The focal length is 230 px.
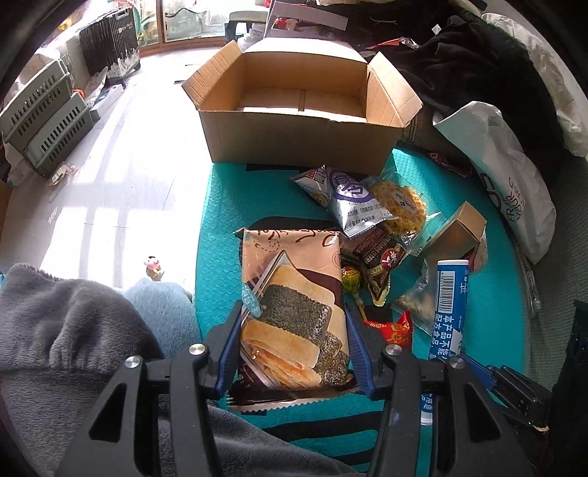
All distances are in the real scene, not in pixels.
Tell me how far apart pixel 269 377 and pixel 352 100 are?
0.459 m

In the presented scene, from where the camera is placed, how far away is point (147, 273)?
0.583 m

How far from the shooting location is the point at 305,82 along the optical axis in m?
0.351

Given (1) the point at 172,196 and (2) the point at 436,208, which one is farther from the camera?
(1) the point at 172,196

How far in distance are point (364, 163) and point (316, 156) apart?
6.1cm

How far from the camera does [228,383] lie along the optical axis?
7.1 centimetres

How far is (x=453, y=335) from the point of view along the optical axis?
13.1 cm

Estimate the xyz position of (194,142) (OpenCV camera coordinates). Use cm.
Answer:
(-40.8, -43.6, 78.8)

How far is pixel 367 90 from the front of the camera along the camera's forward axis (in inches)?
12.24

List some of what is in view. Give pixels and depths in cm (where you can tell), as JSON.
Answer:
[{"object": "tan seaweed-roll snack packet", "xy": [290, 305], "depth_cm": 10.5}, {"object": "silver-purple chip bag", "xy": [349, 198], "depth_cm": 21.3}, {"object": "red candy", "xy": [393, 327], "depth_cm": 20.1}, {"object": "teal mat", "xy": [224, 206], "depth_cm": 25.2}, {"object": "dark wrapped bar", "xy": [382, 261], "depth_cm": 20.9}, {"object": "white plastic bag", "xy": [507, 191]}]

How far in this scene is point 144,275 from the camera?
584 millimetres

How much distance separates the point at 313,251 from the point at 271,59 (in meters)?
0.403

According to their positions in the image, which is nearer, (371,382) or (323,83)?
(371,382)

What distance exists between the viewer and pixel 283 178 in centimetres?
27.3

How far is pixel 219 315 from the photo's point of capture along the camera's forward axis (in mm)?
207

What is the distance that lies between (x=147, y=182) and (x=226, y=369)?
863 millimetres

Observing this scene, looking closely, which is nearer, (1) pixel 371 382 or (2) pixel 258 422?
(1) pixel 371 382

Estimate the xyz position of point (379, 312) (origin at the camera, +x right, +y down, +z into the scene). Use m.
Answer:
(0.095, 0.072, 0.230)
